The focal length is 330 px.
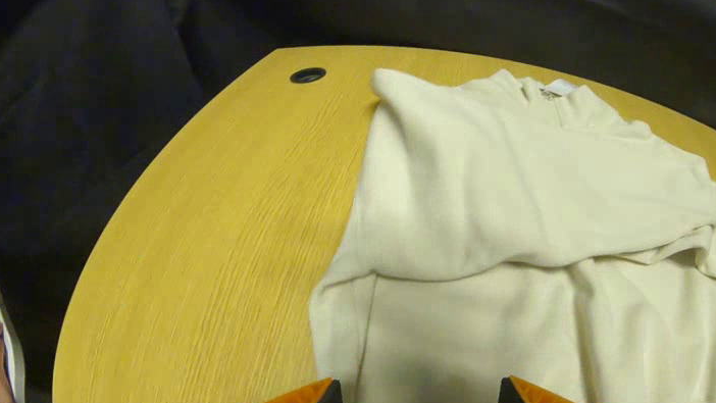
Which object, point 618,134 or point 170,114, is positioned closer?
point 618,134

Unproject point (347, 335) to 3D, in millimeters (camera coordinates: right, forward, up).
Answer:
(-10, 194, -96)

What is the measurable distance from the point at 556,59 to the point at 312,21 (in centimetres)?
42.3

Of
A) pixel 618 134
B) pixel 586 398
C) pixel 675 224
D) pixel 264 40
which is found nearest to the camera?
pixel 586 398

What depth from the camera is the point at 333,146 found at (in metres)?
0.327

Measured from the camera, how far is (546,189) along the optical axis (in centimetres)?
24.5

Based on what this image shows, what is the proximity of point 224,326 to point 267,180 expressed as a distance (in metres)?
0.156

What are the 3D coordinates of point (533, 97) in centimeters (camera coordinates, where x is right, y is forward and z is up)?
(20.4, 34.3, 15.6)

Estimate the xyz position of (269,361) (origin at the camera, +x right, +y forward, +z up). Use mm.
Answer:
(-66, 192, -118)

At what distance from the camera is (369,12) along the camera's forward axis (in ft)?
1.538

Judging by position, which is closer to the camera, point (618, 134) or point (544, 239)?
point (544, 239)

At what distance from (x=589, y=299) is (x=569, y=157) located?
0.565 ft

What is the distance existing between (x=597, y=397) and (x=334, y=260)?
0.712 ft

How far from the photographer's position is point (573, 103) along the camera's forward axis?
33.6 cm

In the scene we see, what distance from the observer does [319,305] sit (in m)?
0.210

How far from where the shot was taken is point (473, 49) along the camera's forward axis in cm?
46.9

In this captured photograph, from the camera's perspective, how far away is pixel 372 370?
0.577 feet

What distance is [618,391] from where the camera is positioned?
12.5 centimetres

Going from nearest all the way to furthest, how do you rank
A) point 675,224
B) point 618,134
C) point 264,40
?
point 675,224 < point 618,134 < point 264,40

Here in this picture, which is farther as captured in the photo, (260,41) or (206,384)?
(260,41)

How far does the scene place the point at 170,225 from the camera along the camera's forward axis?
0.291 meters

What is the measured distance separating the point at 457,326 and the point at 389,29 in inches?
20.58

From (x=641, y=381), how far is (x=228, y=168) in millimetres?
426
